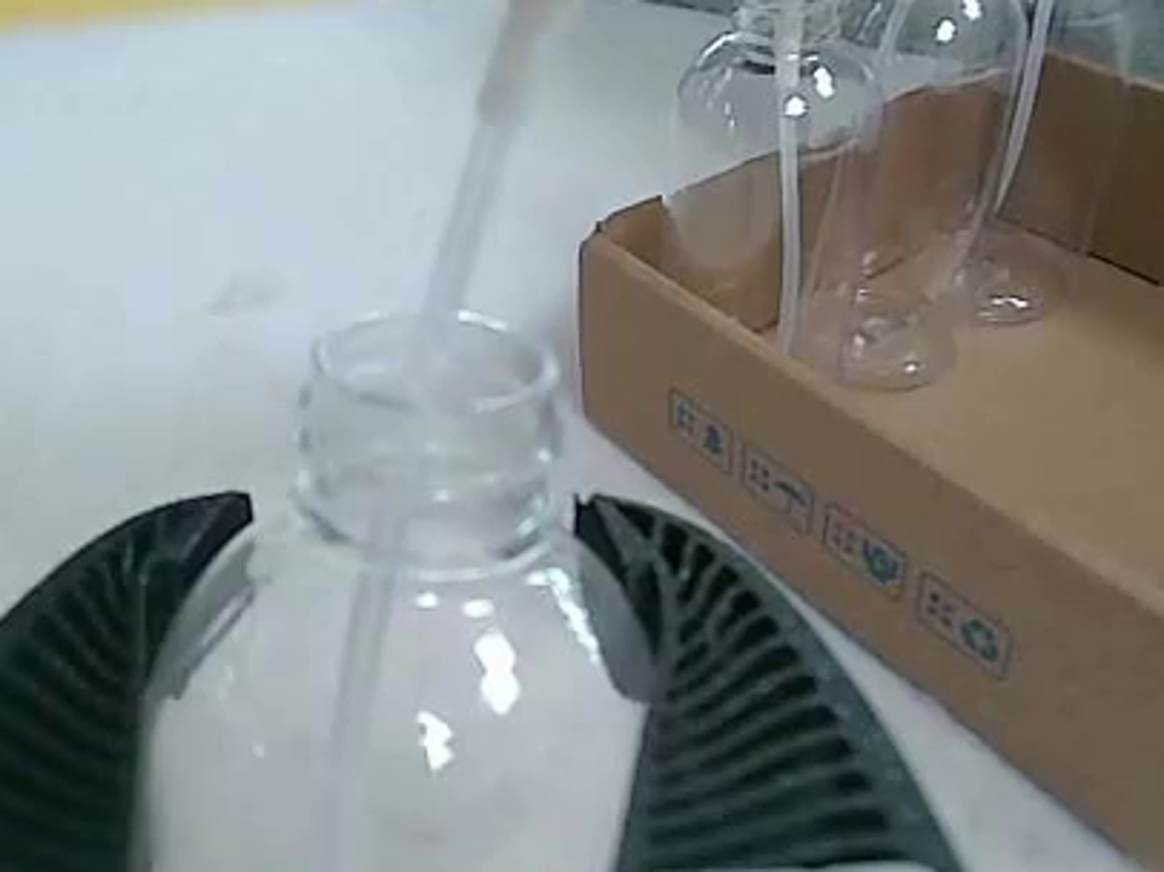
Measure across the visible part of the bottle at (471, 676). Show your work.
Physical size ≈ 4.1 cm
Endpoints: (153, 682), (649, 673)
Size in pixels = √((649 - 153)² + (682 - 673)²) = 496 px
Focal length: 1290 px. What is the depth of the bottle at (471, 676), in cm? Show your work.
Depth = focal length × physical size / size in pixels = 1290 × 4.1 / 496 = 10.7 cm
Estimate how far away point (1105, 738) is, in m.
0.213
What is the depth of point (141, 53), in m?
0.565
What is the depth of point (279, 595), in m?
0.112
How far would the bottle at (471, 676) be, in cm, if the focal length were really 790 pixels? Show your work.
Depth = focal length × physical size / size in pixels = 790 × 4.1 / 496 = 6.5 cm
